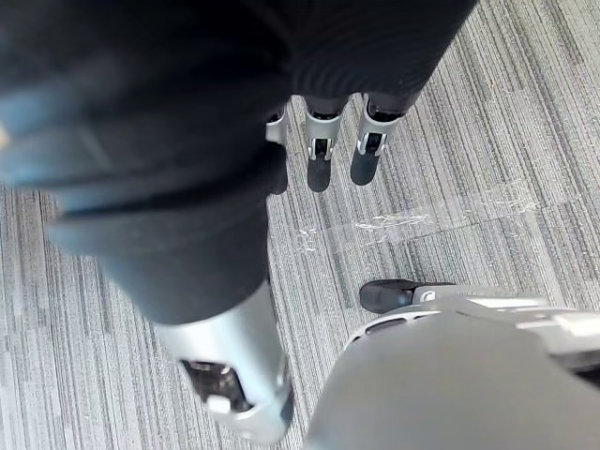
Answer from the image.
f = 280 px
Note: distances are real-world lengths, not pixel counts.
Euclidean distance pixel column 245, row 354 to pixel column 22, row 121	5.6 centimetres
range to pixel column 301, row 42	5.7 centimetres
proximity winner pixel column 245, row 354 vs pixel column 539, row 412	Pixel column 245, row 354
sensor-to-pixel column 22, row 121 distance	4.1 centimetres
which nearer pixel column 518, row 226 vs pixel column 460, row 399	Pixel column 460, row 399
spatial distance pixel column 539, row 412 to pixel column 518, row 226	51.4 centimetres
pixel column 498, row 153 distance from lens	51.5 centimetres
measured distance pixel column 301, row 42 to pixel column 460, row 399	14.3 centimetres
